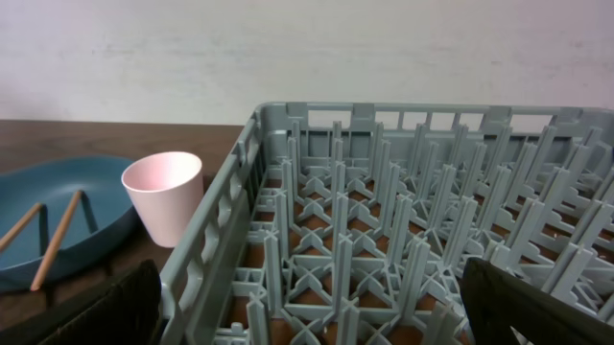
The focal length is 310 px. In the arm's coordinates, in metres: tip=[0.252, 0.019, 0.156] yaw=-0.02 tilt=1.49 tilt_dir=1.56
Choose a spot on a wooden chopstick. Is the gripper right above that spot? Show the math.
Wooden chopstick: at (60, 231)
Where the gripper would land: below the image
Error right in the image ≈ -0.261 m
Error up in the image ≈ 0.183 m
Image right, in the arm's axes = (cos(yaw), sin(yaw)) = (cos(-0.02), sin(-0.02)) = (1.000, -0.020)
Image up, in the arm's axes = (-sin(yaw), cos(yaw)) = (0.020, 1.000)
Move = error right × image right + error up × image up = -0.261 × (1.000, -0.020) + 0.183 × (0.020, 1.000) = (-0.257, 0.188) m
Goal = tip + move = (0.252, 0.019) + (-0.257, 0.188) = (-0.005, 0.207) m
Distance to move = √((-0.257)² + 0.188²) = 0.318 m
Lined up (within 0.02 m)? 0.318 ≥ 0.02, so no
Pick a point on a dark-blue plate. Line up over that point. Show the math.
Dark-blue plate: at (45, 183)
Where the gripper would land: below the image
Error right in the image ≈ -0.339 m
Error up in the image ≈ 0.269 m
Image right, in the arm's axes = (cos(yaw), sin(yaw)) = (cos(-0.02), sin(-0.02)) = (1.000, -0.020)
Image up, in the arm's axes = (-sin(yaw), cos(yaw)) = (0.020, 1.000)
Move = error right × image right + error up × image up = -0.339 × (1.000, -0.020) + 0.269 × (0.020, 1.000) = (-0.334, 0.276) m
Goal = tip + move = (0.252, 0.019) + (-0.334, 0.276) = (-0.082, 0.295) m
Distance to move = √((-0.334)² + 0.276²) = 0.433 m
Already lined up (within 0.02 m)? 0.433 ≥ 0.02, so no
